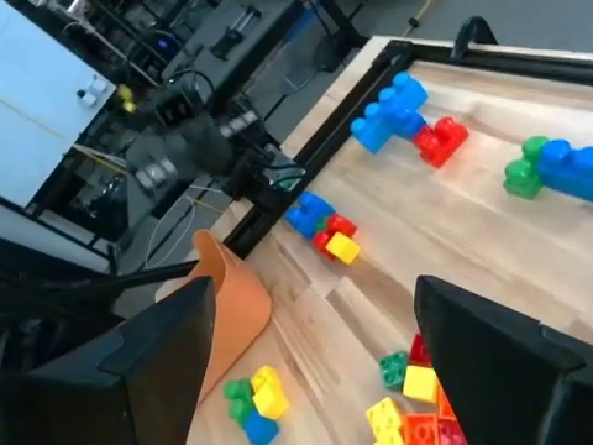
Prompt: what is distance of the spot at (428, 289) to the camera
Response: 10.0 cm.

Prompt: From the camera's viewpoint, is the spot at (587, 333) closer in than the spot at (47, 43)?
Response: Yes.

Prompt: Distance, the spot at (428, 289) to the spot at (29, 186)?
Response: 342.9 cm.

Prompt: farther from camera: the spot at (376, 313) or the spot at (29, 186)?
Response: The spot at (29, 186).

Prompt: Along the viewing direction, how far away is the spot at (575, 345)?
Response: 6.8 cm.

Prompt: Is the separation between the spot at (571, 356) and the camera under 2.7 cm?
Response: No.

